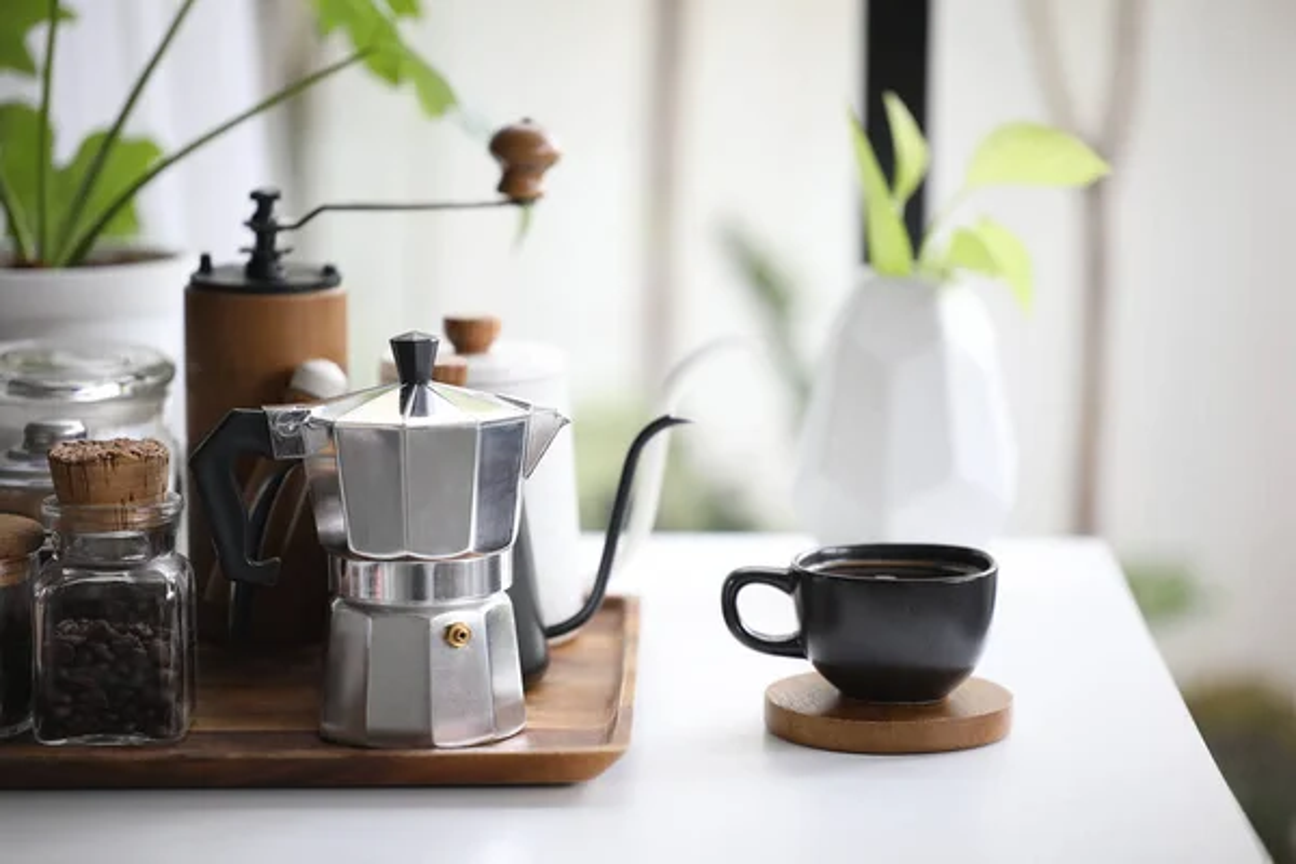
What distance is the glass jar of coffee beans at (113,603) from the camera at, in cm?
122.0 cm
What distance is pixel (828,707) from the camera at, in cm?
127.0 cm
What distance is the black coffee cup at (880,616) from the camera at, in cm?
124.3 cm
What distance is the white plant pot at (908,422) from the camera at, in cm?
149.8 cm
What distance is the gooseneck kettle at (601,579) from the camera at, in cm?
133.5 cm
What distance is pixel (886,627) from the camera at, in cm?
124.5 cm
